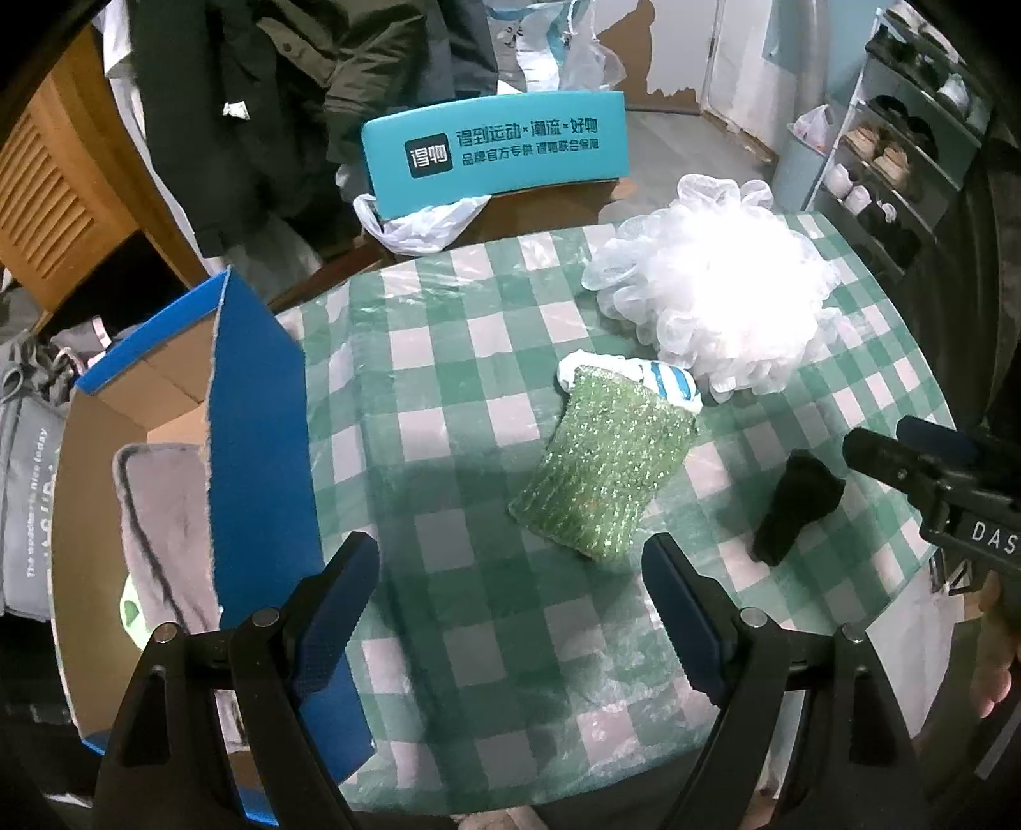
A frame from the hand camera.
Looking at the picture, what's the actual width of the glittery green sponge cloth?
Roughly 3 inches
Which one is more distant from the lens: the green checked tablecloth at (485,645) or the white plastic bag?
The white plastic bag
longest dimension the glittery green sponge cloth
Roughly 4 inches
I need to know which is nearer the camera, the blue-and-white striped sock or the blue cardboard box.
The blue cardboard box
